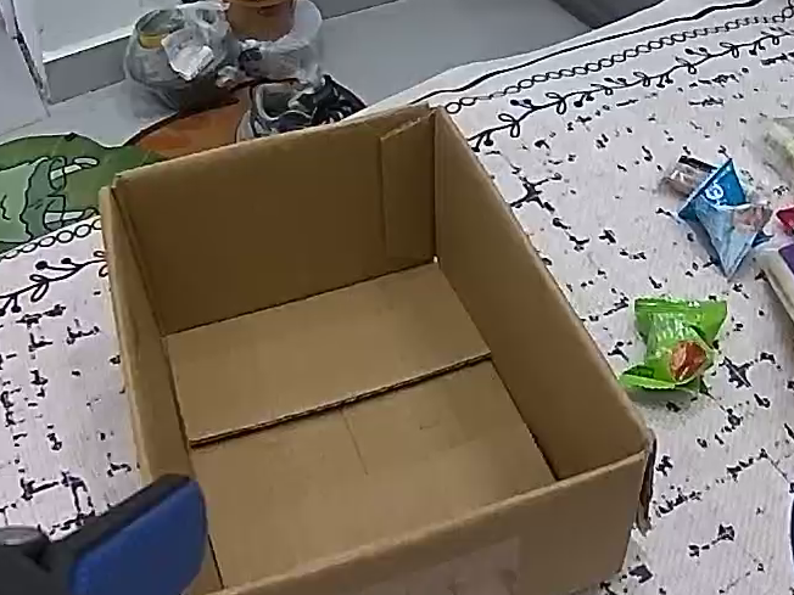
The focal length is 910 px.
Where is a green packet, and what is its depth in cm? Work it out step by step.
Position in the image: (682, 330)
Edge pixels: (644, 337), (716, 352)
Size in pixels = √((716 - 644)² + (352 - 337)²) = 74 px
True size ≈ 3.5 cm
Distance = focal length · true size / size in pixels = 910 · 3.5 / 74 = 43.0 cm
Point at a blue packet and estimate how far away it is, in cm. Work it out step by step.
Position in the image: (716, 209)
Edge pixels: (701, 184), (753, 250)
Size in pixels = √((753 - 701)² + (250 - 184)²) = 84 px
True size ≈ 4.4 cm
Distance = focal length · true size / size in pixels = 910 · 4.4 / 84 = 47.7 cm
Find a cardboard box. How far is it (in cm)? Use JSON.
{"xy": [419, 456], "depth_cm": 37.9}
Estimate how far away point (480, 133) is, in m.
0.538
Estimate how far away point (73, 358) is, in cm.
40.0
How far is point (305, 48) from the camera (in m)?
1.343
